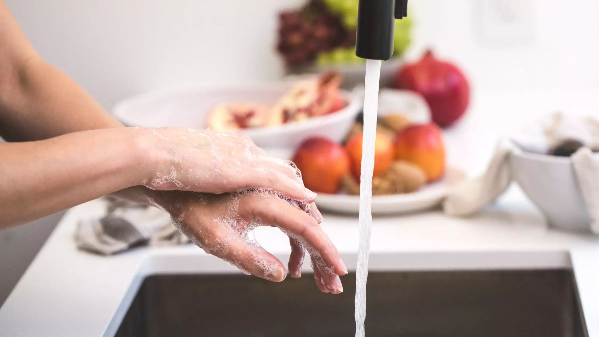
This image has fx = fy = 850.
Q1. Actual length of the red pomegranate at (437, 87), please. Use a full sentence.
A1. The longest side of the red pomegranate at (437, 87) is approximately 10.7 centimetres.

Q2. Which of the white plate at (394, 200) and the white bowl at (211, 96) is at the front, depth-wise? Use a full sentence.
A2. Measured from the camera, the closer of the white plate at (394, 200) and the white bowl at (211, 96) is the white plate.

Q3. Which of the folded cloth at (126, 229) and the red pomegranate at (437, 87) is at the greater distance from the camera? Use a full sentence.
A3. Of the folded cloth at (126, 229) and the red pomegranate at (437, 87), the one farther from the camera is the red pomegranate.

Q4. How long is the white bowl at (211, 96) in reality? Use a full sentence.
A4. Taking its longest dimension, the white bowl at (211, 96) measures about 31.8 centimetres.

